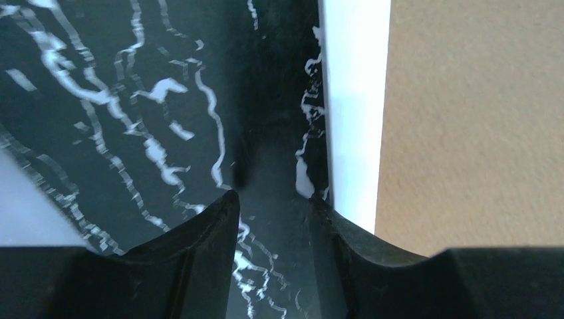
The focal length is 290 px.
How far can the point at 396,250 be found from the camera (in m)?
0.076

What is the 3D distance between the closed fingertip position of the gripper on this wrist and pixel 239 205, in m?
0.019

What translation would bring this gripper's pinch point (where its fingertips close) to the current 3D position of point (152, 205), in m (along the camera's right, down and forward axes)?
(-0.068, 0.007, 0.013)

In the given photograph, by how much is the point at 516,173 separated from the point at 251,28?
0.138 meters

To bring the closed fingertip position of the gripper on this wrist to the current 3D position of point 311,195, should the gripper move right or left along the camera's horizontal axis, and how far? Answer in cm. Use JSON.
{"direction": "right", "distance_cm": 1.9}

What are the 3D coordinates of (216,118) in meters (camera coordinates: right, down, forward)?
(-0.027, -0.019, 0.128)

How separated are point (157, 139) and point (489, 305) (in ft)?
0.442

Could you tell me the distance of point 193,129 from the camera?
5.18 inches

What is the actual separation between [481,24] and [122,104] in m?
0.143

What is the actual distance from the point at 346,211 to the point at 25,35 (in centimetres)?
15.3

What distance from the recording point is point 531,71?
0.108 meters

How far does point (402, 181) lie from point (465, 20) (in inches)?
2.84

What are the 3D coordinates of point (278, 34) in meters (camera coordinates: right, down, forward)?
(0.001, -0.047, 0.106)

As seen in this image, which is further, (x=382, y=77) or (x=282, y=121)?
(x=282, y=121)

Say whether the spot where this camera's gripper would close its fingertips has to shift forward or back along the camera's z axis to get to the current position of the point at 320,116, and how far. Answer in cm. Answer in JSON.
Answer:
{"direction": "back", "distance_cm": 2.4}

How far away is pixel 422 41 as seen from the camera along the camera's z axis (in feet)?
0.333

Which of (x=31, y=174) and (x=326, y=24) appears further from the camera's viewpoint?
(x=31, y=174)

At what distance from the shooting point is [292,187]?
0.490 ft

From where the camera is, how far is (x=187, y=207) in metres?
0.162

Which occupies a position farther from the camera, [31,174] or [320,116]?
[31,174]

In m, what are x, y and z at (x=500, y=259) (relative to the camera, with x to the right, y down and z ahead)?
(0.025, 0.011, 0.032)

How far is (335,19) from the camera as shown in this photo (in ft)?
0.322

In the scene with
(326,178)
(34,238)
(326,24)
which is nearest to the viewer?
(326,24)

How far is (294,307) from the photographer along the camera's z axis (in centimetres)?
22.4

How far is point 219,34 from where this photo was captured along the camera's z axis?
0.107 meters

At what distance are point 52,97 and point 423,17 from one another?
0.152m

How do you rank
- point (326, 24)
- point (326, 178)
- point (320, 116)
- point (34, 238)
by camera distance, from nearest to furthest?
point (326, 24)
point (320, 116)
point (326, 178)
point (34, 238)
